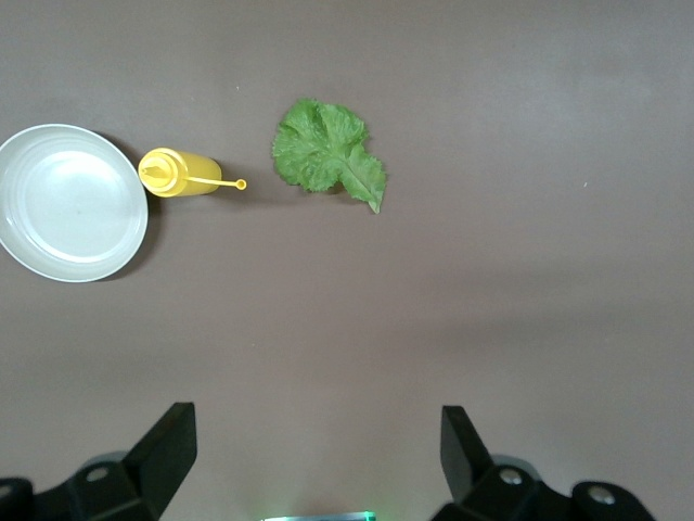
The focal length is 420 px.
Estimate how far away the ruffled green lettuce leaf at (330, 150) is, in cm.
53.9
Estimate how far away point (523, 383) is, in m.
0.625
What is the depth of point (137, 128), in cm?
53.3
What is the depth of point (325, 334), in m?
0.597
